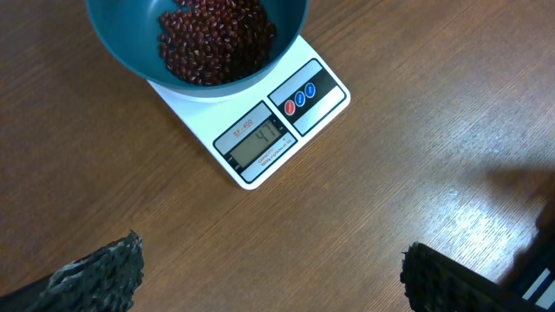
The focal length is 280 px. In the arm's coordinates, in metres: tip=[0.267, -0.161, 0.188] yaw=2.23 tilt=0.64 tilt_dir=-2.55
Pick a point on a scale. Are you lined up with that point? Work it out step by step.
Scale: pixel (253, 128)
Where the gripper would land if lowered vertically: (267, 224)
Offset right in the image ≈ -0.016 m
Offset up in the image ≈ 0.096 m
Image right, in the arm's axes = (cos(yaw), sin(yaw)) = (cos(2.23), sin(2.23)) = (-0.612, 0.790)
Image up, in the arm's axes = (-sin(yaw), cos(yaw)) = (-0.790, -0.612)
Move = offset right × image right + offset up × image up = -0.016 × (-0.612, 0.790) + 0.096 × (-0.790, -0.612) = (-0.066, -0.071) m
New position = tip + move = (0.267, -0.161) + (-0.066, -0.071) = (0.201, -0.232) m
Length of the move = √((-0.066)² + (-0.071)²) = 0.097 m
Lined up (within 0.02 m)? 0.097 ≥ 0.02, so no
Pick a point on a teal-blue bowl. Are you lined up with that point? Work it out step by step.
Teal-blue bowl: pixel (124, 18)
Where the gripper would land if lowered vertically: (267, 224)
Offset right in the image ≈ -0.126 m
Offset up in the image ≈ 0.176 m
Image right, in the arm's axes = (cos(yaw), sin(yaw)) = (cos(2.23), sin(2.23)) = (-0.612, 0.790)
Image up, in the arm's axes = (-sin(yaw), cos(yaw)) = (-0.790, -0.612)
Move = offset right × image right + offset up × image up = -0.126 × (-0.612, 0.790) + 0.176 × (-0.790, -0.612) = (-0.062, -0.207) m
New position = tip + move = (0.267, -0.161) + (-0.062, -0.207) = (0.205, -0.368) m
Length of the move = √((-0.062)² + (-0.207)²) = 0.216 m
Lined up (within 0.02 m)? 0.216 ≥ 0.02, so no
